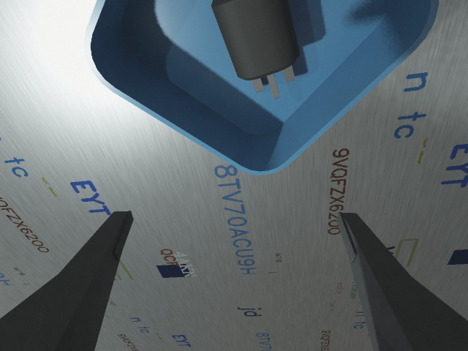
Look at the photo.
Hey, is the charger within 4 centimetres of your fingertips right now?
no
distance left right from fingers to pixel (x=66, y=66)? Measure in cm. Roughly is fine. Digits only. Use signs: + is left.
12
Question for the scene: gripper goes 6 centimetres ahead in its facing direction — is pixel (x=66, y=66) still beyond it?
yes
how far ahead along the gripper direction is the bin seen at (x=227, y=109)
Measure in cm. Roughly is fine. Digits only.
13
